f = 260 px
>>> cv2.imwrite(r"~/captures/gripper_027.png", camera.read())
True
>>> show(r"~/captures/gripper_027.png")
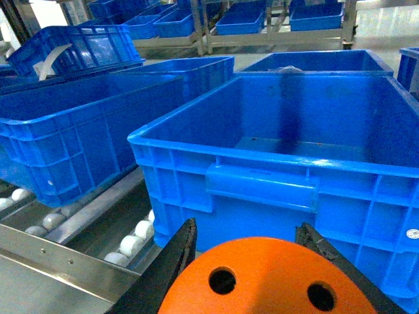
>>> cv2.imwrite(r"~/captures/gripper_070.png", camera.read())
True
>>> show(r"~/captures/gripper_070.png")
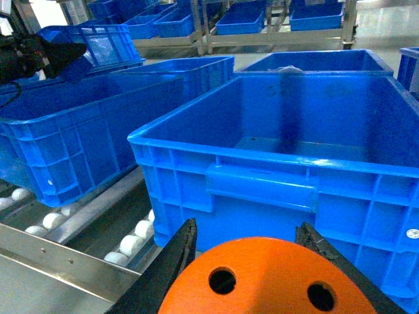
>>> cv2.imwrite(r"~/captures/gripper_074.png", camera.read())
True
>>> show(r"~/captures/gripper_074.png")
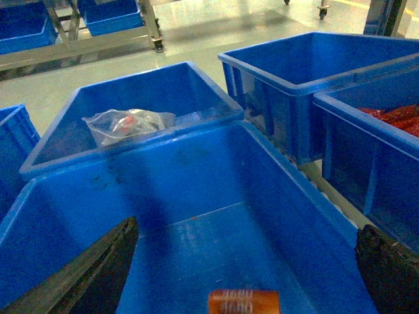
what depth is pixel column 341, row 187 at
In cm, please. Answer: 47.0cm.
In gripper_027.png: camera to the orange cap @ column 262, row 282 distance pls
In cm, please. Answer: 5.9cm.
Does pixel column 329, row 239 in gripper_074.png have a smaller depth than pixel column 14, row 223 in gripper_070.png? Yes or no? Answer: Yes.
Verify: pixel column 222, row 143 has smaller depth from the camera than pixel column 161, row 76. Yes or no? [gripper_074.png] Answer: Yes.
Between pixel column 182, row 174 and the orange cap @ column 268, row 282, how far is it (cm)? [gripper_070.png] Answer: 24.5cm.
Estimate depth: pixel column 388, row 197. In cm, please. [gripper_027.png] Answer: 21.7cm.
